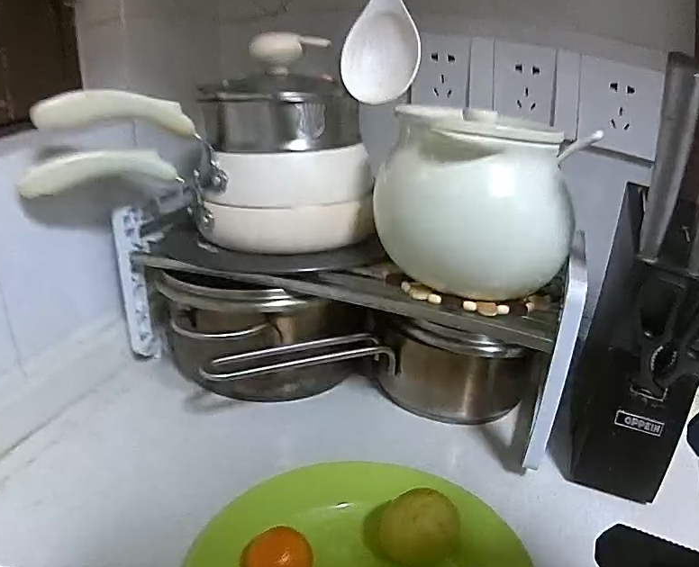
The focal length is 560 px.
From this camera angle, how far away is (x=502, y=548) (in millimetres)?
323

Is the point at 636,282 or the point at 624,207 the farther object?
the point at 624,207

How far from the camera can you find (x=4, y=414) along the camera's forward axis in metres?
0.389

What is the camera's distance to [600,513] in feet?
1.248

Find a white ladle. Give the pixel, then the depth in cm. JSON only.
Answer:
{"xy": [381, 47], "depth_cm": 44.2}

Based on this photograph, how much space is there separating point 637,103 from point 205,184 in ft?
1.341

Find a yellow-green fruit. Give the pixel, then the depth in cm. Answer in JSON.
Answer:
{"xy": [420, 526], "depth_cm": 30.8}

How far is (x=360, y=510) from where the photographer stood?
36.0 centimetres

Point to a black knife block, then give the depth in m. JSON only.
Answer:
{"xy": [612, 394], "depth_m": 0.387}

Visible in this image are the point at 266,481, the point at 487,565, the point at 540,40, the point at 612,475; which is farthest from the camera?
the point at 540,40

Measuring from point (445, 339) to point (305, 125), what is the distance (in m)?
0.204

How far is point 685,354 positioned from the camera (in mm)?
338

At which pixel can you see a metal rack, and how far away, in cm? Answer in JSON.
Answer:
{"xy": [339, 281], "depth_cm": 42.9}

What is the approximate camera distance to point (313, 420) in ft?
1.538

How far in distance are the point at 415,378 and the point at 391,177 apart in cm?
17.4

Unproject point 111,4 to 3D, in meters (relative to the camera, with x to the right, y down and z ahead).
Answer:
(-0.211, -0.292, 0.467)

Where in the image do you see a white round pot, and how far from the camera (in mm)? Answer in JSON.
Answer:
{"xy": [474, 218], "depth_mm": 361}

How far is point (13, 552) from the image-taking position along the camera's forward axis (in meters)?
0.298

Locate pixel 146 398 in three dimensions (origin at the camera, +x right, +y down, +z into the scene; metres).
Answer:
(-0.188, 0.103, 0.482)

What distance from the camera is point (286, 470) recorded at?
407mm

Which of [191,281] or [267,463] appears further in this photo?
[191,281]

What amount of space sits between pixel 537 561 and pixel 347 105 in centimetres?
38.3
